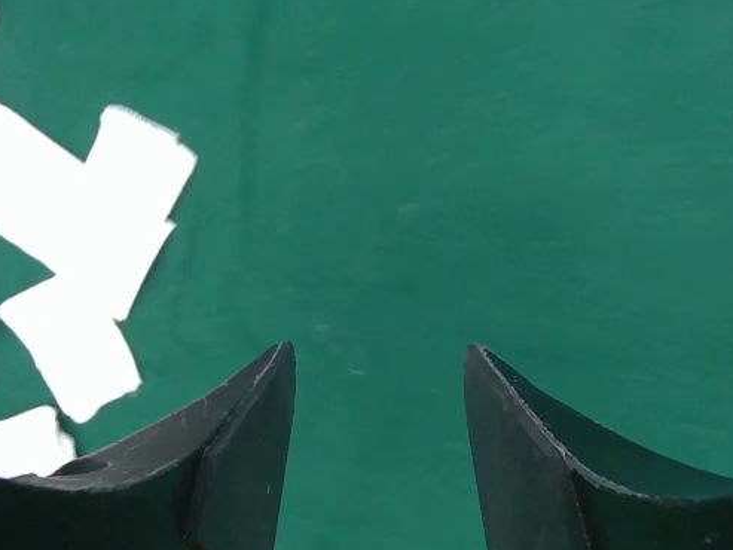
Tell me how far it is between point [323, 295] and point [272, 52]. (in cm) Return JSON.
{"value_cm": 10.5}
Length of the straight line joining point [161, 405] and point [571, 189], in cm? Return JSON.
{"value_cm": 21.0}
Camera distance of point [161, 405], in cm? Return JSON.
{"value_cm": 28.2}
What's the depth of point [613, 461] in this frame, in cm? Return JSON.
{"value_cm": 7.4}
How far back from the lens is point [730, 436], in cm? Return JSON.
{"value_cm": 22.1}
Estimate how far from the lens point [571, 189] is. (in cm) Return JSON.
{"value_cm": 22.7}
